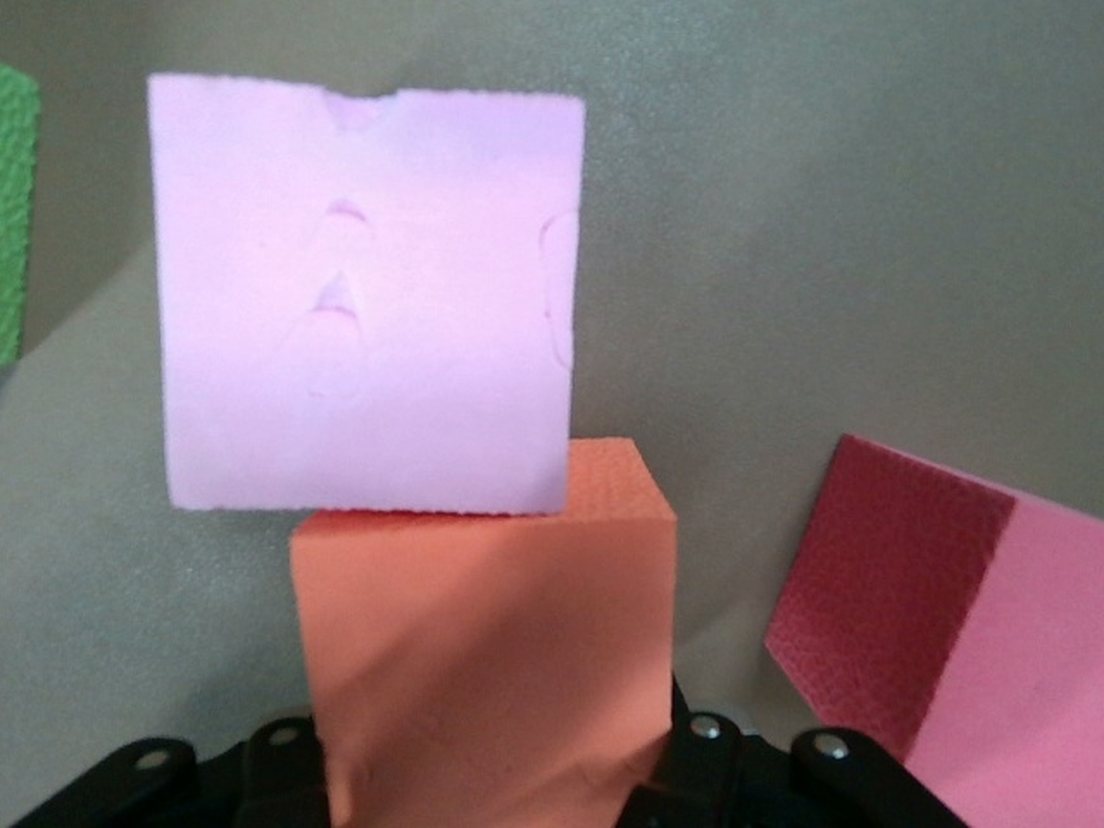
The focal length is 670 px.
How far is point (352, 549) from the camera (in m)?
0.101
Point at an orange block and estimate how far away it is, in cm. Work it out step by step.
Location: (489, 654)
Edge pixels: (302, 633), (671, 633)
Size in the image = 671 − 302 = 369 px
Real size ≈ 5.8 cm
Distance from the camera = focal length × real size / size in the image = 670 × 5.8 / 369 = 10.5 cm
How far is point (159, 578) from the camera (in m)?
0.160
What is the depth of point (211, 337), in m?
0.096
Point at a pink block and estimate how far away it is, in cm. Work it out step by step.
Location: (366, 254)
Edge pixels: (161, 291), (572, 297)
Size in the image = √((572 − 161)² + (297 − 291)²) = 411 px
Real size ≈ 5.9 cm
Distance from the camera = focal length × real size / size in the image = 670 × 5.9 / 411 = 9.6 cm
